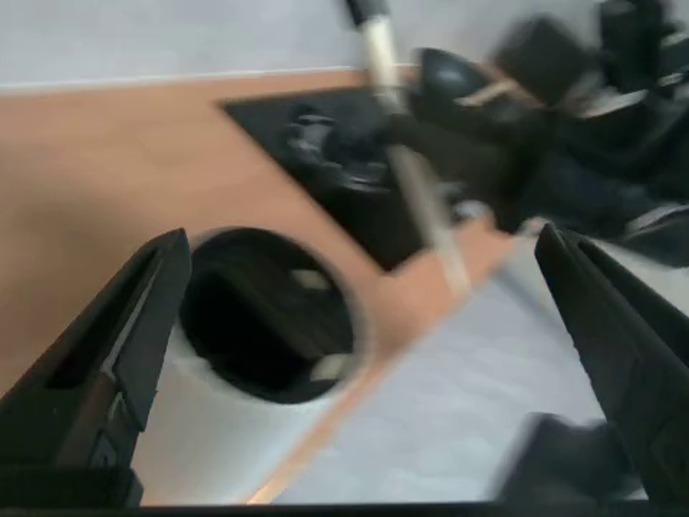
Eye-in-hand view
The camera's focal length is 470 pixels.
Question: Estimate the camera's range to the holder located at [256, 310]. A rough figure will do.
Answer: Its depth is about 31 cm.

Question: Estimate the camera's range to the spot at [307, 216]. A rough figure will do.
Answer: Its depth is about 63 cm.

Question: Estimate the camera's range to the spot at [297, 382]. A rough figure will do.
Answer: Its depth is about 29 cm.

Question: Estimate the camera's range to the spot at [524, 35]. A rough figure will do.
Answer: Its depth is about 135 cm.

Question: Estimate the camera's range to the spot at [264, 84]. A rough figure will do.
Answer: Its depth is about 75 cm.

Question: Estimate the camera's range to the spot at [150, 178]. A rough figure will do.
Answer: Its depth is about 55 cm.

